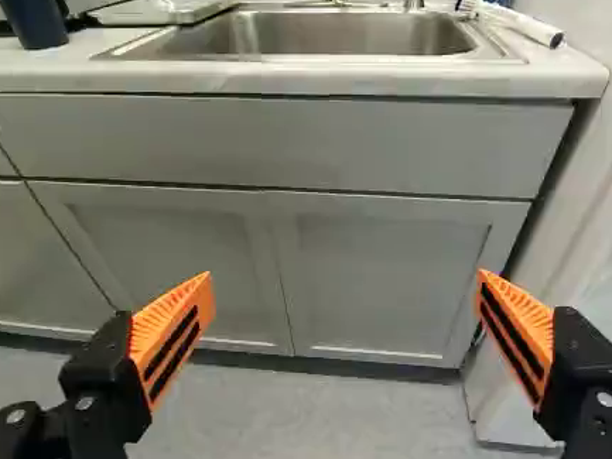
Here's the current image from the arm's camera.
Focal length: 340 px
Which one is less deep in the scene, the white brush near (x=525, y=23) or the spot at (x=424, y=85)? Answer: spot at (x=424, y=85)
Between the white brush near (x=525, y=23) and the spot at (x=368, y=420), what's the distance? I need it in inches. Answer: 36.5
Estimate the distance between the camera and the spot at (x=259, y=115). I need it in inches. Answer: 19.2
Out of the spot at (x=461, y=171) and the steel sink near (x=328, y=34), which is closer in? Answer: spot at (x=461, y=171)
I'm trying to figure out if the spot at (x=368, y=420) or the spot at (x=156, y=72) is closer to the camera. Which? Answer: spot at (x=156, y=72)
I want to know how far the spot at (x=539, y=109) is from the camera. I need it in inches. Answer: 16.1
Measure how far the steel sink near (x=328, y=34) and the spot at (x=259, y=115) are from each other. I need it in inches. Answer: 18.4
